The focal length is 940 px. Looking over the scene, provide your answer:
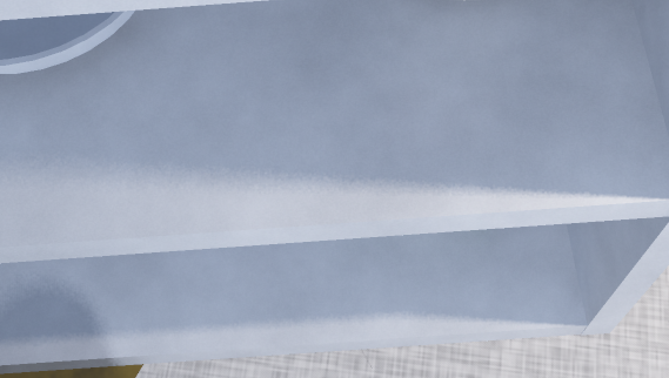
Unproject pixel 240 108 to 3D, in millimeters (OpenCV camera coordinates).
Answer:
(-42, -36, 415)

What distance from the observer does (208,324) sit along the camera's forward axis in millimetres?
547

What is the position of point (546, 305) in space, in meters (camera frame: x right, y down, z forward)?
(0.123, 0.068, 0.553)

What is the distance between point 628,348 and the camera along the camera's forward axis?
56.0cm

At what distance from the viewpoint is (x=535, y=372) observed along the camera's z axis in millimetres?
553

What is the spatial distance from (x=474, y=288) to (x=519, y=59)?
0.577 feet

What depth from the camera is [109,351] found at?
0.54 m

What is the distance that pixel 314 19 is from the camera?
43.6 centimetres

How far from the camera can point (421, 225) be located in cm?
40.0

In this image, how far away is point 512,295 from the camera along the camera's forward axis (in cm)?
55.6

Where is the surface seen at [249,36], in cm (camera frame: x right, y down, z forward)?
(-3.9, -7.0, 43.2)

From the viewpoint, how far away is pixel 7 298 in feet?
1.82

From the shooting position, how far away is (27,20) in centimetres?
43.2
